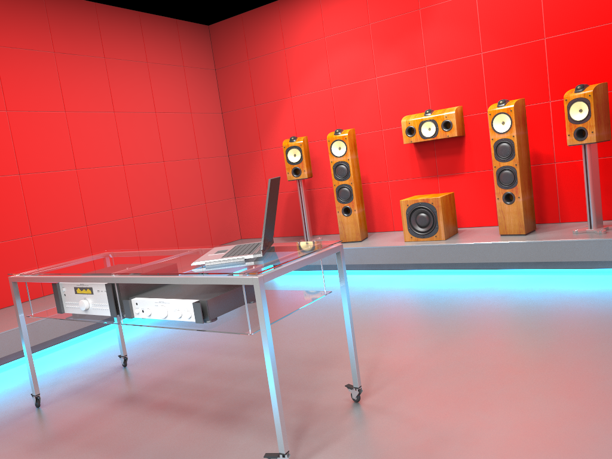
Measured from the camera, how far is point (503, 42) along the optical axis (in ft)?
14.5

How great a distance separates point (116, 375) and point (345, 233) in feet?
8.34

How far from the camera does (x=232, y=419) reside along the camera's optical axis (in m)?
2.22

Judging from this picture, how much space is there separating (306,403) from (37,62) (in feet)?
12.2

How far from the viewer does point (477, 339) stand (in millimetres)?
2745

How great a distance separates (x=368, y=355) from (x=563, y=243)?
1.85 m

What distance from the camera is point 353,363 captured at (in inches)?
85.6

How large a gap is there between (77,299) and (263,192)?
384cm

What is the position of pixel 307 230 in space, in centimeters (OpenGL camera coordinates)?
(1, -1, -522)

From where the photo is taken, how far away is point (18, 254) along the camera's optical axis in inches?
164

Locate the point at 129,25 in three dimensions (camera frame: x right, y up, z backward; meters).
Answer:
(-1.72, 1.99, -5.17)

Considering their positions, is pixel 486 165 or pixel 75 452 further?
pixel 486 165

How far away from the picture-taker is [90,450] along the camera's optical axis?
83.6 inches

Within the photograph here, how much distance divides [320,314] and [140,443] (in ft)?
5.56

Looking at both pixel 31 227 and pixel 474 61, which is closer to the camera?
pixel 31 227

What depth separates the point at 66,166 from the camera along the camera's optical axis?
455 centimetres

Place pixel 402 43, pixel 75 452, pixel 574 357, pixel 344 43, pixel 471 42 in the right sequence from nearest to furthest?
1. pixel 75 452
2. pixel 574 357
3. pixel 471 42
4. pixel 402 43
5. pixel 344 43

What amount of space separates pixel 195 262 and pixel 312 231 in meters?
3.86

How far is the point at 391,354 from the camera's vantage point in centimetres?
270

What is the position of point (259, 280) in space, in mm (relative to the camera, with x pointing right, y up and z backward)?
(-149, -162, -1684)

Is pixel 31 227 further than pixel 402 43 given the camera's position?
No

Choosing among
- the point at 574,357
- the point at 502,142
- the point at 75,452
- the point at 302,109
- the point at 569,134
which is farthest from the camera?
the point at 302,109

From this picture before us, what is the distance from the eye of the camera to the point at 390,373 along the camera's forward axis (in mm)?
2469
